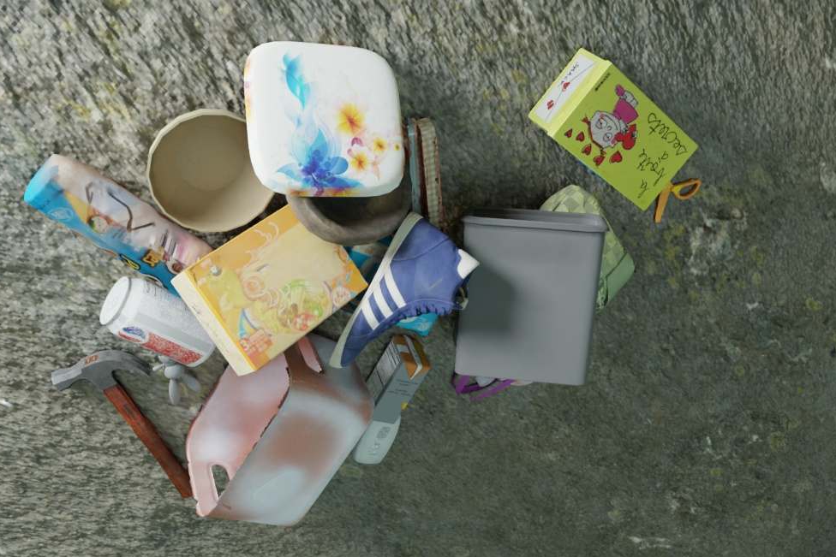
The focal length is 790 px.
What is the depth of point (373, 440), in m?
1.278
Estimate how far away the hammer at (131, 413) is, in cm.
113.8
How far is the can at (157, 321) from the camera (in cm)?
102.1
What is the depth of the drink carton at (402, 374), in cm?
121.1
